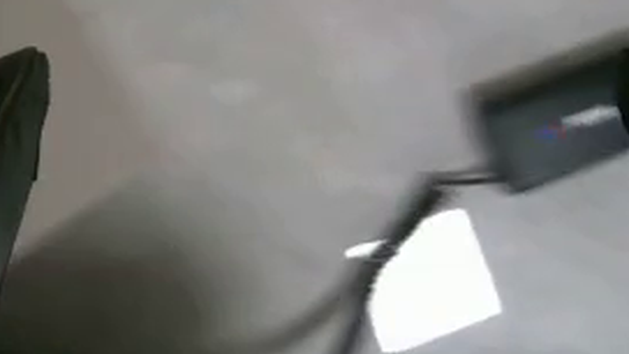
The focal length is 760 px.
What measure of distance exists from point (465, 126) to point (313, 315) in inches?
9.66

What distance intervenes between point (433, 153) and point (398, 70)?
0.299 ft

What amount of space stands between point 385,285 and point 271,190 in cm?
15.0

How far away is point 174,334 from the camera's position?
77.6 centimetres

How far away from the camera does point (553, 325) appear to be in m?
0.807

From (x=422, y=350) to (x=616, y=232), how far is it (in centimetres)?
23.0

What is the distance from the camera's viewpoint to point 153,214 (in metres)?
0.749

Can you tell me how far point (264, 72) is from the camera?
0.745 meters

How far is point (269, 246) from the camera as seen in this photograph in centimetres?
77.0

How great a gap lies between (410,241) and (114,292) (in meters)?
0.300

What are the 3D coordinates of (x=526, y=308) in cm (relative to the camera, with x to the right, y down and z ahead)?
(21.4, 13.2, 80.1)

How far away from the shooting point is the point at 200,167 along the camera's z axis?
2.457ft

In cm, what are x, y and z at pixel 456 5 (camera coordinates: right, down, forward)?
(14.3, -17.4, 76.0)

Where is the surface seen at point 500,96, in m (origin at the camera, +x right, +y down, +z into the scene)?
(0.187, -0.083, 0.767)

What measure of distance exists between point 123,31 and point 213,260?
24.4 centimetres

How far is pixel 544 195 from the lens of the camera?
777mm

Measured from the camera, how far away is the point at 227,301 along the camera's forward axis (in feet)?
2.544

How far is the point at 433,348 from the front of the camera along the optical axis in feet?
2.627
